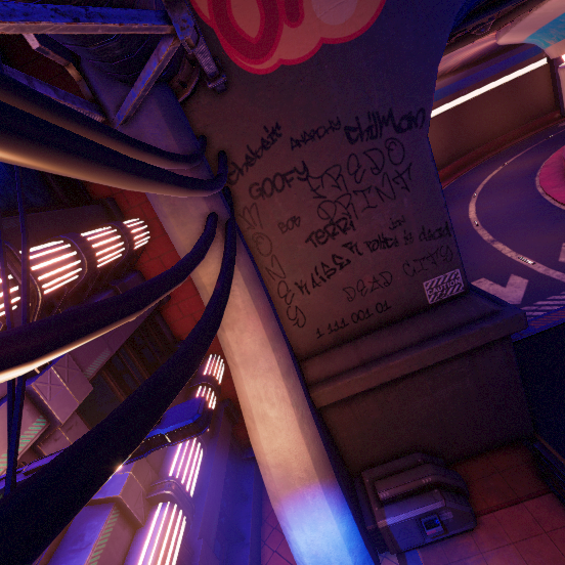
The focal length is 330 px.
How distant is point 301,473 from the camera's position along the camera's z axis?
523cm

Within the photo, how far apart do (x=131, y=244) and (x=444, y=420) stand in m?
9.15

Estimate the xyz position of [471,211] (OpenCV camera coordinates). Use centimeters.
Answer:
(1586, -597, 2759)

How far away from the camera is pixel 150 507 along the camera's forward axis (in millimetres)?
5686

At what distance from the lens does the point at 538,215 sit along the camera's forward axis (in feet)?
70.5

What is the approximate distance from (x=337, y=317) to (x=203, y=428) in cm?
620

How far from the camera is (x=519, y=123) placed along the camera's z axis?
153 feet

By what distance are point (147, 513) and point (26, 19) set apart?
21.9ft

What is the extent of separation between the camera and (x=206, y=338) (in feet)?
7.81

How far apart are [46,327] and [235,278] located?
459 cm

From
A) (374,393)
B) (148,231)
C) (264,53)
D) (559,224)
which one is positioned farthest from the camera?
(559,224)

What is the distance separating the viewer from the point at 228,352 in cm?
605

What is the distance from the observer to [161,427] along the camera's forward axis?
2.20m

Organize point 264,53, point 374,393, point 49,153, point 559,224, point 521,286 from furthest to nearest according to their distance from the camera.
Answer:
point 559,224 → point 521,286 → point 374,393 → point 264,53 → point 49,153

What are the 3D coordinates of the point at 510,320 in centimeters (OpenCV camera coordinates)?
(520, 88, 750)

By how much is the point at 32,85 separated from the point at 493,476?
1180 centimetres

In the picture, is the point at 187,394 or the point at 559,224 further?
the point at 559,224

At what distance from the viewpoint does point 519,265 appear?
671 inches

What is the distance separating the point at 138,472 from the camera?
5746mm

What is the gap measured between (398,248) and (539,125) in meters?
55.8

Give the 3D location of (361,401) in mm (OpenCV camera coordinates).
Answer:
(2020, 3042, 8348)

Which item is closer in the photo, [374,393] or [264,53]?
[264,53]

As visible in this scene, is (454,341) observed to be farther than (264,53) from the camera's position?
Yes
